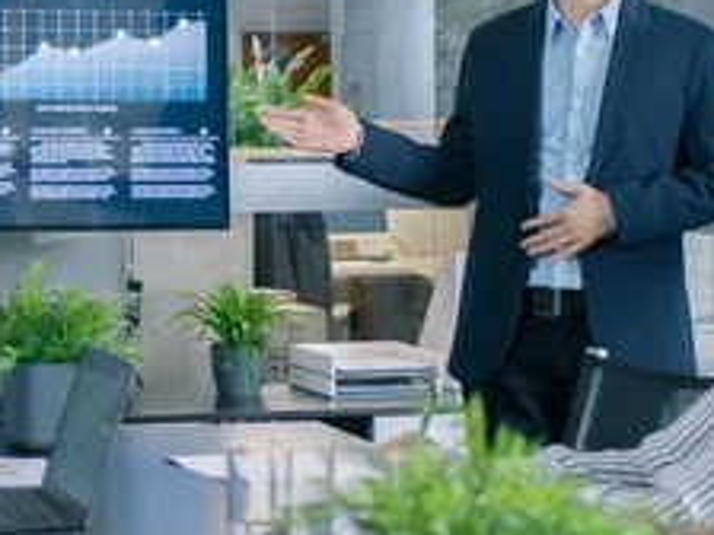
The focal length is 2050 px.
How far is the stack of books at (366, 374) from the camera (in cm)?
439.1
